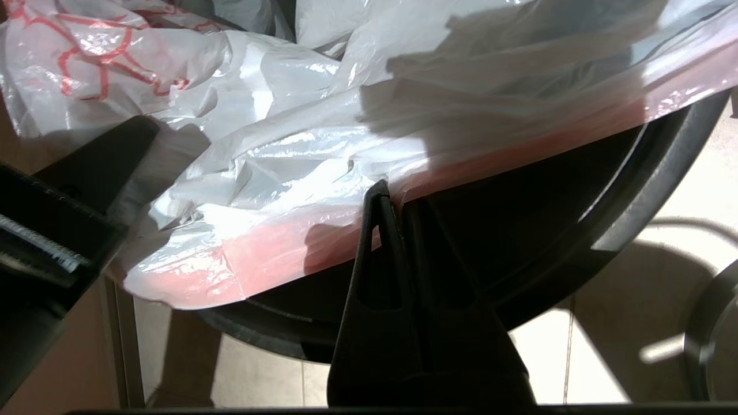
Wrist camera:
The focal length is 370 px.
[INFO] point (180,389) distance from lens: 55.5 centimetres
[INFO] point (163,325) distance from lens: 55.2 centimetres
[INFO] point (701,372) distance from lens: 32.4 centimetres
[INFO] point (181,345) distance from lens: 54.2 centimetres
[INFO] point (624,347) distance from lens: 34.4 centimetres
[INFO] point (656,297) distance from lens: 33.1 centimetres
